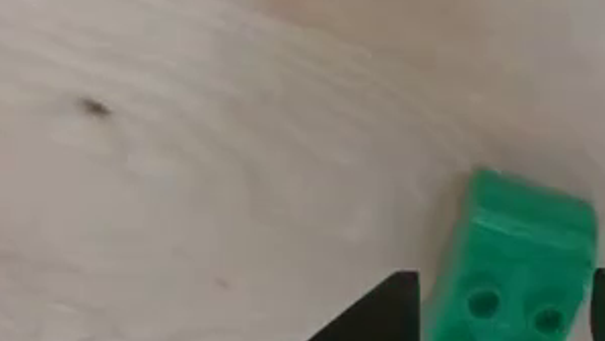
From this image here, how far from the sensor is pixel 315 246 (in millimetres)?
171

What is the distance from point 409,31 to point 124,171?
77 mm

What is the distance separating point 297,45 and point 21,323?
10.4 cm

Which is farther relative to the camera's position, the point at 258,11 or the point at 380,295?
the point at 258,11

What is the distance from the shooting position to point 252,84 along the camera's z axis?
0.526ft

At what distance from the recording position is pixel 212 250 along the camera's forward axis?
0.175 m

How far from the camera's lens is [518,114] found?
6.06 inches

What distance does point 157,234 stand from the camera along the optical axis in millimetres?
175

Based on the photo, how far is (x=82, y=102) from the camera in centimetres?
16.7

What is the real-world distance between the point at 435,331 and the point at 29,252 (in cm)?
10.4

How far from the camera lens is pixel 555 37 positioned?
147mm

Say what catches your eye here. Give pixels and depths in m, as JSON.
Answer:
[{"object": "green brick", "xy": [510, 303], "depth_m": 0.148}]

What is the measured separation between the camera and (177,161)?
0.169 m

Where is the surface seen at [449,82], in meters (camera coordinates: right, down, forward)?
(0.035, -0.021, 0.154)

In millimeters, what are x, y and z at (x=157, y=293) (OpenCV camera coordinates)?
(-36, 32, 180)

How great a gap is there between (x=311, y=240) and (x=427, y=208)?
1.21 inches

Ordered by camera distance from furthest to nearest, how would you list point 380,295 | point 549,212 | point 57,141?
point 57,141
point 549,212
point 380,295

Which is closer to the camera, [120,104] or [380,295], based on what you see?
[380,295]
